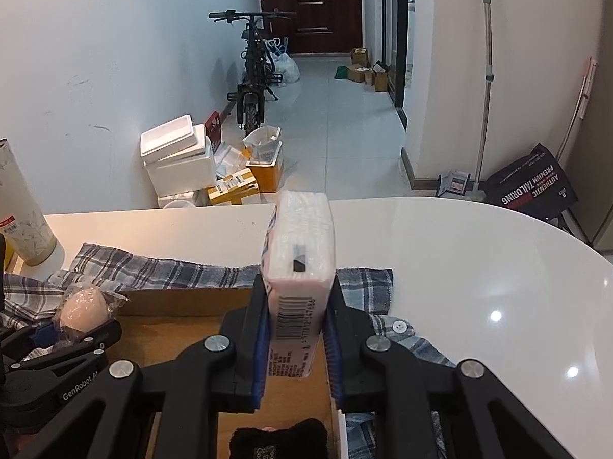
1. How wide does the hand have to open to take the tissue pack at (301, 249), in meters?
approx. 0.019 meters
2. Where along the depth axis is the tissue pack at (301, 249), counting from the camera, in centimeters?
approx. 9.4 centimeters
